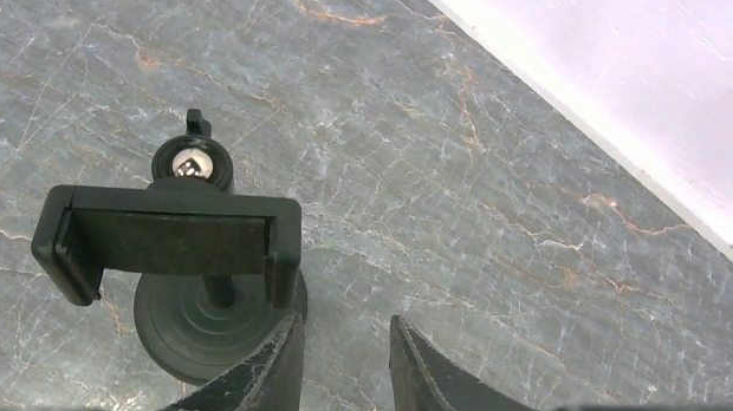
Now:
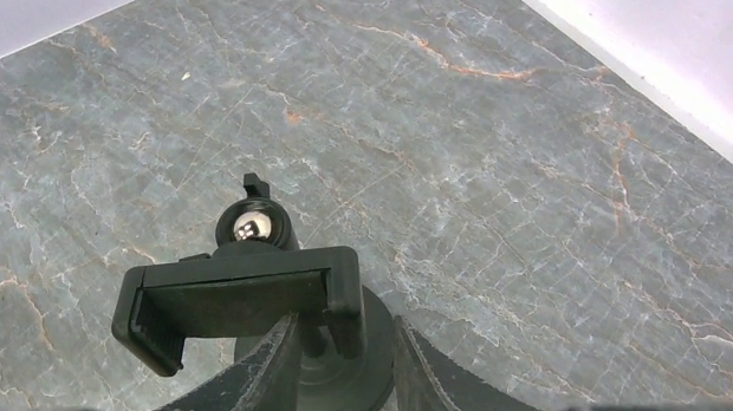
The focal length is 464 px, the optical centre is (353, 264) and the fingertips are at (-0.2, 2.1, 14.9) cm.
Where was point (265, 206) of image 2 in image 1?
[208, 145]
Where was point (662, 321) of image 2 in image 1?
[513, 234]
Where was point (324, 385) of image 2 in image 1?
[235, 334]
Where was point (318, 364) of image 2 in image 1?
[230, 314]
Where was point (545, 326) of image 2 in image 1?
[427, 250]
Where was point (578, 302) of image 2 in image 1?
[450, 226]
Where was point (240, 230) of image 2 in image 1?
[180, 167]
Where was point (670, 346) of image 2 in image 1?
[521, 253]
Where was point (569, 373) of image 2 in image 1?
[450, 287]
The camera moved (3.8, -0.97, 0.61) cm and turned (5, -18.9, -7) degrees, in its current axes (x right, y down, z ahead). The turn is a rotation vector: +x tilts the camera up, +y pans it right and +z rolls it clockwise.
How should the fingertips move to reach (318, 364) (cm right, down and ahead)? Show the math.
Match in image 1: (230, 314)
Lens distortion: small
With the camera's turn undone = (230, 314) rotated by (-5, 18.9, 7) degrees = (378, 347)
Shift in x = 378 - 318 = 60 px
Pixels from centre = 378 - 353 = 25 px
Depth = (focal length * move right - pixels from centre * move ahead) / shift = (464 * 3.8 - 25 * 0.61) / 60 = (1763.2 - 15.25) / 60 = 1747.95 / 60 = 29.1 cm
Right of the camera = (x - centre x) * depth / focal length = (318 - 353) * 29.1 / 464 = -2.2 cm
Down from the camera = (y - centre y) * depth / focal length = (364 - 264) * 29.1 / 464 = 6.3 cm
From the fingertips = (right, down, depth) - fingertips = (-2.2, 6.3, 29.1) - (-0.2, 2.1, 14.9) = (-2.0, 4.2, 14.2) cm
Is that point where the fingertips would close? no
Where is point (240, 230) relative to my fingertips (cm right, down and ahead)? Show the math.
Match in image 1: (180, 167)
Lens distortion: small
With the camera's turn undone = (180, 167) rotated by (-5, 18.9, 7) degrees = (351, 203)
Shift in x = 351 - 240 = 111 px
Pixels from centre = 351 - 353 = -2 px
Depth = (focal length * move right - pixels from centre * move ahead) / shift = (464 * 3.8 - (-2) * 0.61) / 111 = (1763.2 - (-1.22)) / 111 = 1764.42 / 111 = 15.9 cm
Right of the camera = (x - centre x) * depth / focal length = (240 - 353) * 15.9 / 464 = -3.9 cm
Down from the camera = (y - centre y) * depth / focal length = (230 - 264) * 15.9 / 464 = -1.2 cm
From the fingertips = (right, down, depth) - fingertips = (-3.9, -1.2, 15.9) - (-0.2, 2.1, 14.9) = (-3.7, -3.3, 1.0) cm
Is that point where the fingertips would close? no
